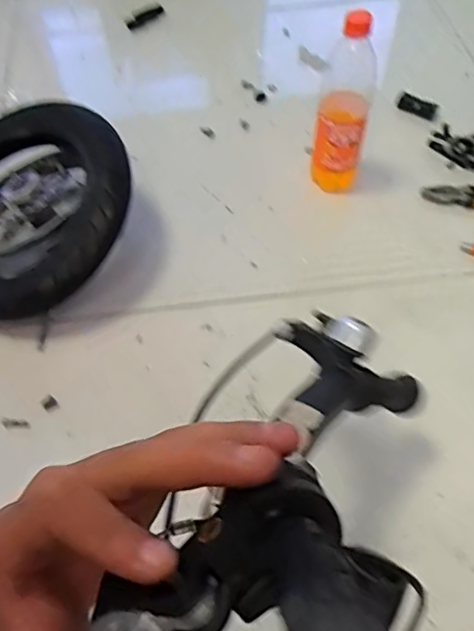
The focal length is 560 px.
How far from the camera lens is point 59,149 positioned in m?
0.761

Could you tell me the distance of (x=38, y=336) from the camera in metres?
0.683

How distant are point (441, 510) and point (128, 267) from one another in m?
0.455

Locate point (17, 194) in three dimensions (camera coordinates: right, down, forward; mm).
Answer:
(-279, -154, 685)

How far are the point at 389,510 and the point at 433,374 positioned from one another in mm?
163

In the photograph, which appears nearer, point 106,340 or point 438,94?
point 106,340

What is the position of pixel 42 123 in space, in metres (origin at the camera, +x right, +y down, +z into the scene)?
(-0.258, -0.255, 0.713)

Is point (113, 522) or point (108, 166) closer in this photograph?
point (113, 522)

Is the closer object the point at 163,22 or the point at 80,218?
the point at 80,218

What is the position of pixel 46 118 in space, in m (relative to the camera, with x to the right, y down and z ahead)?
(-0.251, -0.260, 0.710)

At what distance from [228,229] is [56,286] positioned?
0.260 metres

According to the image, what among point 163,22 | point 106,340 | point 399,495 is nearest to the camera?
point 399,495

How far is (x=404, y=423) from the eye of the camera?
0.630m

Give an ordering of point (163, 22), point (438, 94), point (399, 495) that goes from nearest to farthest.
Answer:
point (399, 495)
point (438, 94)
point (163, 22)

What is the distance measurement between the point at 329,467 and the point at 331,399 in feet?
0.614

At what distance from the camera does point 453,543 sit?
57.6 cm

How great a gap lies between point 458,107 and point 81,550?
91.7 cm

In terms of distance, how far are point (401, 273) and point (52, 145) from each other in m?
0.502

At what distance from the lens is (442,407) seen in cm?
64.1

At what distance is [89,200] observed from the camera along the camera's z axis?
65.1cm

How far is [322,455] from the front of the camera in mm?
600

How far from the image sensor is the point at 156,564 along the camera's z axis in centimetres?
16.7

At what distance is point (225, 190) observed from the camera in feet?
2.643
